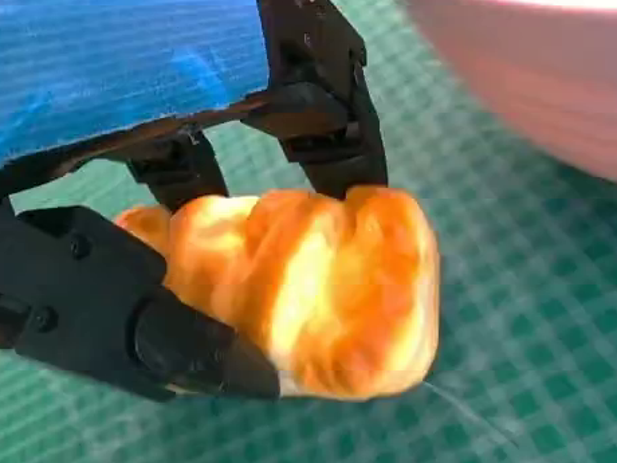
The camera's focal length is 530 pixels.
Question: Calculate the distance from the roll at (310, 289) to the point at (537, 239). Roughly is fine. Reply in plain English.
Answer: A straight line from the roll at (310, 289) to the point at (537, 239) would be 7 centimetres long.

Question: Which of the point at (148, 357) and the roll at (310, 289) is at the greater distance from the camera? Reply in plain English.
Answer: Of the point at (148, 357) and the roll at (310, 289), the more remote from the camera is the roll at (310, 289).

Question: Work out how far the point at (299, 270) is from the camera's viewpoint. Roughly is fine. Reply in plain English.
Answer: The camera is separated from the point at (299, 270) by 13 centimetres.

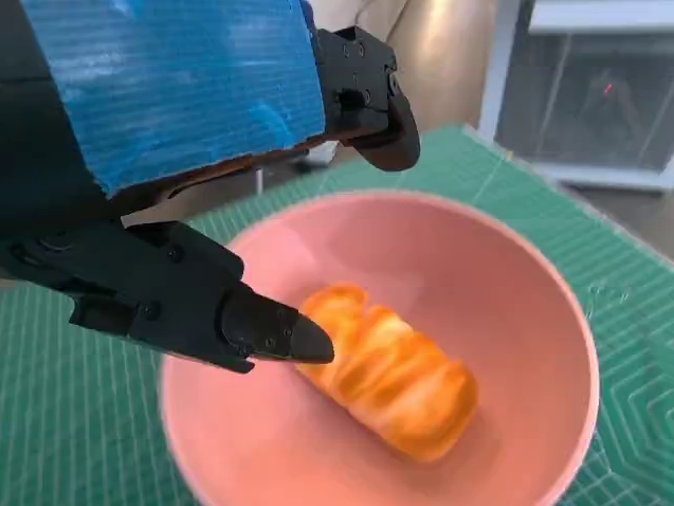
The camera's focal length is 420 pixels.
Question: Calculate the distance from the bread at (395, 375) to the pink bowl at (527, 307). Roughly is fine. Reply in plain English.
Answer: A straight line from the bread at (395, 375) to the pink bowl at (527, 307) would be 8 centimetres long.

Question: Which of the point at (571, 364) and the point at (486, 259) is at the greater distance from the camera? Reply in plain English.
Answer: Of the point at (571, 364) and the point at (486, 259), the more remote from the camera is the point at (486, 259).

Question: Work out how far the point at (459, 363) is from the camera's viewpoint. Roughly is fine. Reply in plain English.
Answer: The camera is separated from the point at (459, 363) by 22 centimetres.

